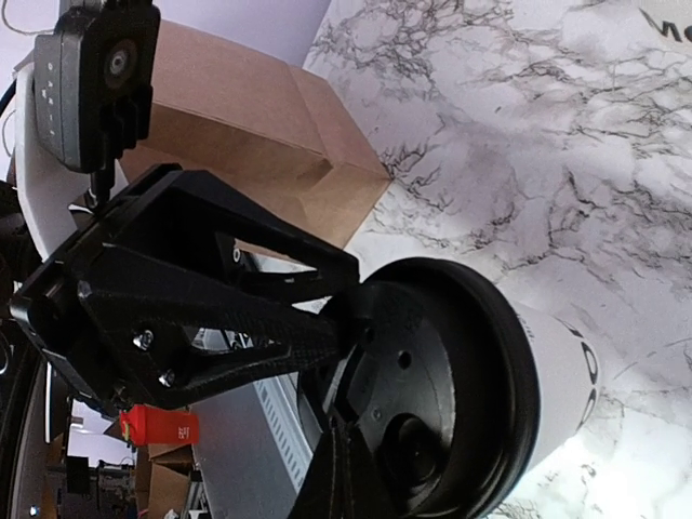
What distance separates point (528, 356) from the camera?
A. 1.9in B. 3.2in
B. 3.2in
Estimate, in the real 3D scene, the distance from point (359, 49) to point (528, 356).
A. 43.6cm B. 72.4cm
A. 43.6cm
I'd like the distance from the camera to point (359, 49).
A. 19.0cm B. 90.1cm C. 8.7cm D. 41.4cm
D. 41.4cm
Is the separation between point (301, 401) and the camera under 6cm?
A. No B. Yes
A. No
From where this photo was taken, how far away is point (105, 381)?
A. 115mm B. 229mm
A. 115mm
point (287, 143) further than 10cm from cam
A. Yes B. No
A. Yes
